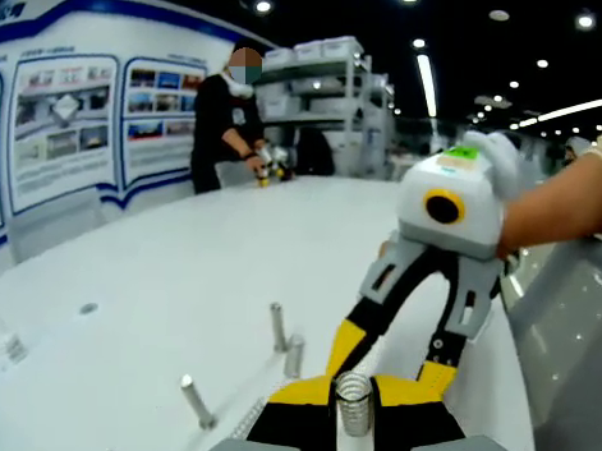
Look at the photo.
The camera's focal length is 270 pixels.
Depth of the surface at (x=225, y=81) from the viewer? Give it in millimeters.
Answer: About 1370 millimeters
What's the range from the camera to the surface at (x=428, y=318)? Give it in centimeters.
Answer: About 30.8 centimeters
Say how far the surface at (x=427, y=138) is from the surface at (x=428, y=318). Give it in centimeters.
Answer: About 594.3 centimeters
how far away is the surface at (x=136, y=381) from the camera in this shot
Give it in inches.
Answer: About 8.5 inches
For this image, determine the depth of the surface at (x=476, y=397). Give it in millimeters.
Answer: About 176 millimeters
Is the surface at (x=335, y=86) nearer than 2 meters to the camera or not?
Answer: No
